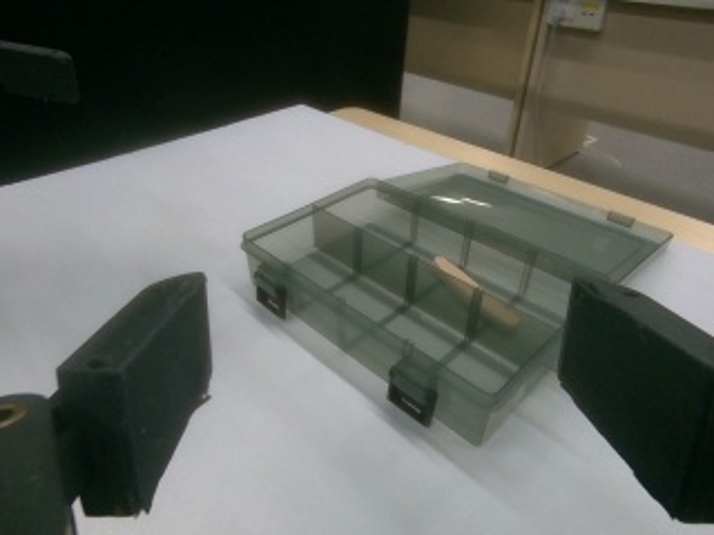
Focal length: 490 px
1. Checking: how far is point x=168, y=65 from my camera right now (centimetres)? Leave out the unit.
77.8
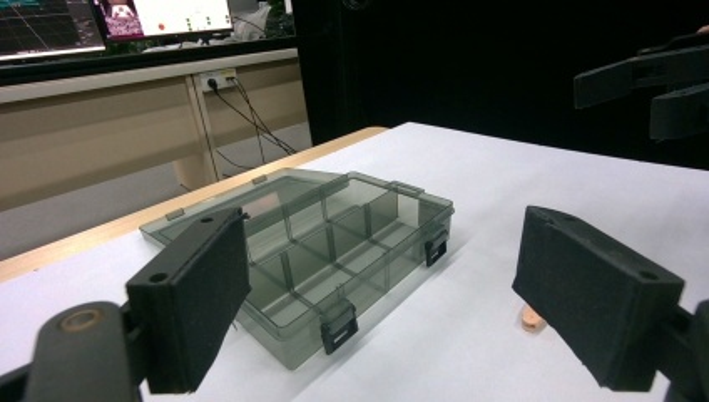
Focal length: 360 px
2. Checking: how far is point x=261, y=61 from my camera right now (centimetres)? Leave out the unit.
144.4
